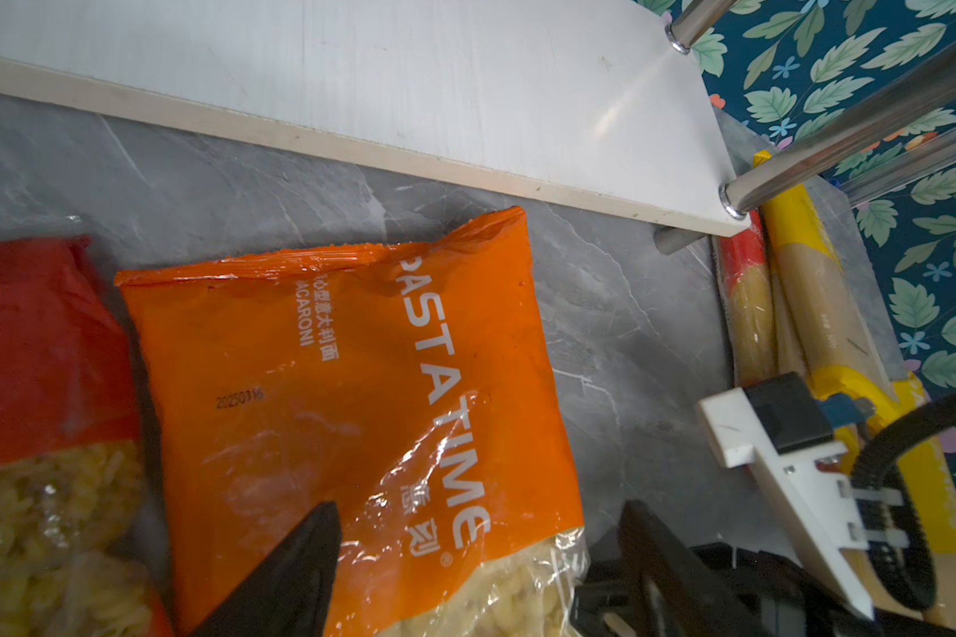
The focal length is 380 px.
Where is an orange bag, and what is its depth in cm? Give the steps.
Location: (327, 376)
Edges: (165, 486), (562, 420)
Apparent size = sqrt((562 - 165)^2 + (486 - 420)^2) = 402 px
Actual size ≈ 15.7 cm
Depth = focal length * actual size / apparent size = 380 * 15.7 / 402 = 14.8 cm
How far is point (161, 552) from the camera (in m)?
0.144
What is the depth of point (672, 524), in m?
0.257
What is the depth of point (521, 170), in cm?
20.2
